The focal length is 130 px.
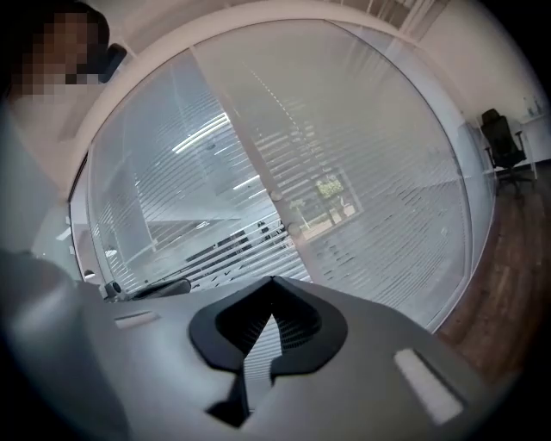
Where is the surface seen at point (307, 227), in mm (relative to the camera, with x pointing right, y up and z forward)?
(82, -28, 328)

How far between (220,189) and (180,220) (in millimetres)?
162

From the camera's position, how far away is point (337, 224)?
0.325m

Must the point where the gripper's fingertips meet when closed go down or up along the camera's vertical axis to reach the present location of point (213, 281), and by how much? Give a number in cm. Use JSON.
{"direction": "down", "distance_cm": 13.3}

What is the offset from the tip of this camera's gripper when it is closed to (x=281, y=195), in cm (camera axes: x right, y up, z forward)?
(2.2, 10.9, 22.2)

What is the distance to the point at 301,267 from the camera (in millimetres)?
329

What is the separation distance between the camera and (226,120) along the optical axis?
33.2 cm

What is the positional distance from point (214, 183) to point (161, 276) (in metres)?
0.365

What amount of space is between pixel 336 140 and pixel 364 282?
0.425 metres

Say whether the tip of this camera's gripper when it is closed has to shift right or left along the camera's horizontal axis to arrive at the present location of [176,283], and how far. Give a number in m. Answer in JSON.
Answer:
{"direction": "left", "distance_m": 0.130}

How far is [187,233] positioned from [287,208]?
30.1 centimetres

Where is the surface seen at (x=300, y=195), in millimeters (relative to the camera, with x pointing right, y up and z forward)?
(62, 56, 327)

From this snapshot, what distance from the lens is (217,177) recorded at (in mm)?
343

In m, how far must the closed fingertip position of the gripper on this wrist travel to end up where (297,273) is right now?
0.250

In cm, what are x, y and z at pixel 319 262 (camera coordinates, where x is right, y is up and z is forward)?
(11.7, -12.1, 32.8)

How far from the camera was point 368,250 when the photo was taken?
32.3 cm

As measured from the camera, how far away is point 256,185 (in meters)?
0.340

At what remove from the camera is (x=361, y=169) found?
32.1 centimetres

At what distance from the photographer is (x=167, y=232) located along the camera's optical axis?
34.1 centimetres

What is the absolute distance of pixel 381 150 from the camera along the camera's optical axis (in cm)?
31.6

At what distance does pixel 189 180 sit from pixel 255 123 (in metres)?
0.257

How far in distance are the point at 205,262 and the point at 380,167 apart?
1.944ft
